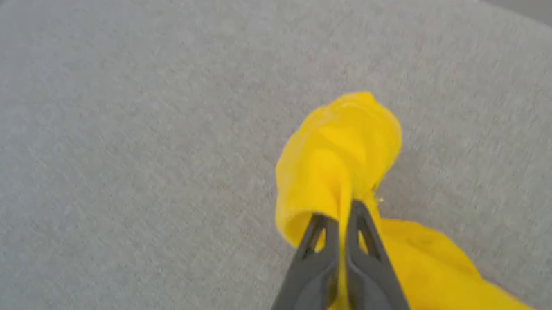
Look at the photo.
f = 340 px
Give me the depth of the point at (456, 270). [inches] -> 5.6 in.
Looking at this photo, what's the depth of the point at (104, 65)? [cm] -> 29.2 cm.
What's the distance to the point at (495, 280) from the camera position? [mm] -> 145 mm.
